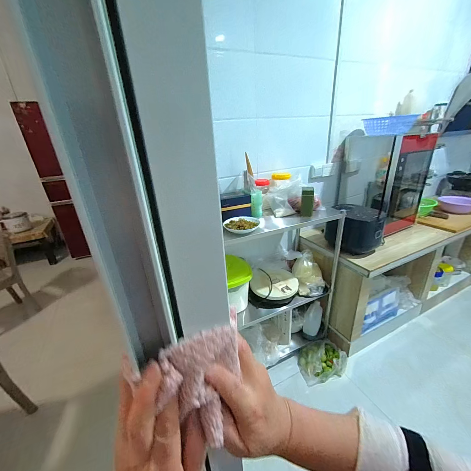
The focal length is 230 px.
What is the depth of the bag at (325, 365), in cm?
145.7
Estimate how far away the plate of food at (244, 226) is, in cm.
109.2
